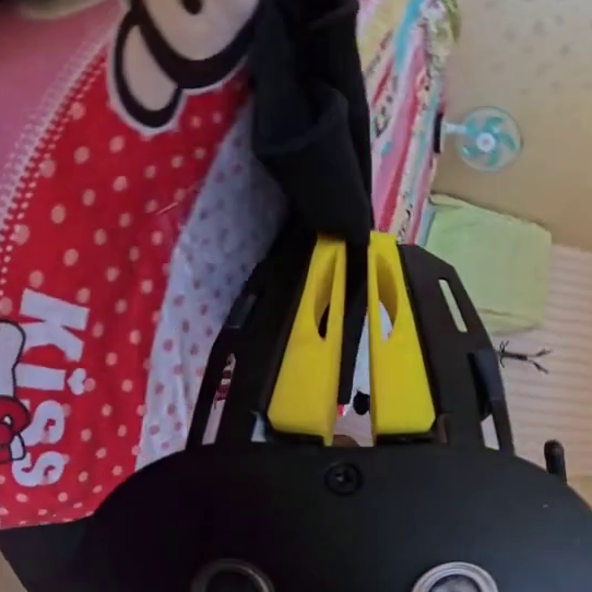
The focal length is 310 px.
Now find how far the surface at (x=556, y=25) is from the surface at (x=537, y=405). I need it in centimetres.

In the real scene, the surface at (x=537, y=405) and the surface at (x=556, y=25) are separated by 320.7 centimetres, point to point.

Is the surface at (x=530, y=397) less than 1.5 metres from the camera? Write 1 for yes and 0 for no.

0

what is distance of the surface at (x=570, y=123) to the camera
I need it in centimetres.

The surface at (x=570, y=123) lies at roughly 117.8 centimetres from the camera.

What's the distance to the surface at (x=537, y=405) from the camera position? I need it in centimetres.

From the lens, the surface at (x=537, y=405) is about 238.4 centimetres away.

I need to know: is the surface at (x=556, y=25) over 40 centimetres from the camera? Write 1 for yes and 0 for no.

1

